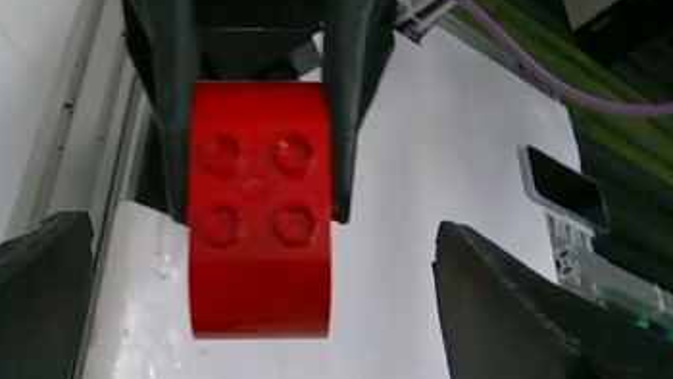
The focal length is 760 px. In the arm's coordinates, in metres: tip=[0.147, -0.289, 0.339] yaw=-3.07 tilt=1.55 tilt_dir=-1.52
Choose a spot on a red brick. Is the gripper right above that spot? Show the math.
Red brick: pixel (260, 231)
Spot straight below the gripper: (207, 275)
Gap right in the picture ≈ 0.008 m
Gap up in the picture ≈ 0.009 m
Picture right, in the arm's axes = (cos(yaw), sin(yaw)) = (cos(-3.07), sin(-3.07)) = (-0.997, -0.072)
Picture up, in the arm's axes = (-sin(yaw), cos(yaw)) = (0.072, -0.997)
Move = gap right * picture right + gap up * picture up = 0.008 * (-0.997, -0.072) + 0.009 * (0.072, -0.997) = (-0.007, -0.010) m
Target = tip + move = (0.147, -0.289) + (-0.007, -0.010) = (0.140, -0.299) m
Length of the move = sqrt((-0.007)^2 + (-0.010)^2) = 0.012 m
Lined up (within 0.02 m)? 0.012 < 0.02, so yes
